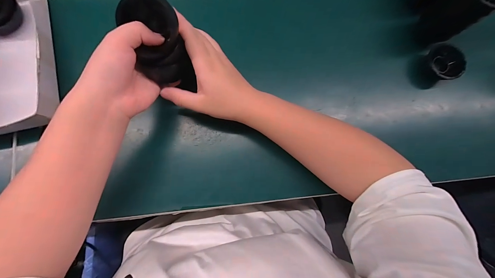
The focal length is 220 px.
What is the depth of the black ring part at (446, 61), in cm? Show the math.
Endpoints: (426, 61), (466, 61)
Physical span ≈ 6.4 cm
Span in the image = 466 − 426 = 40 px
Distance from the camera = focal length × physical span ÷ span in the image = 220 × 6.4 ÷ 40 = 35.2 cm
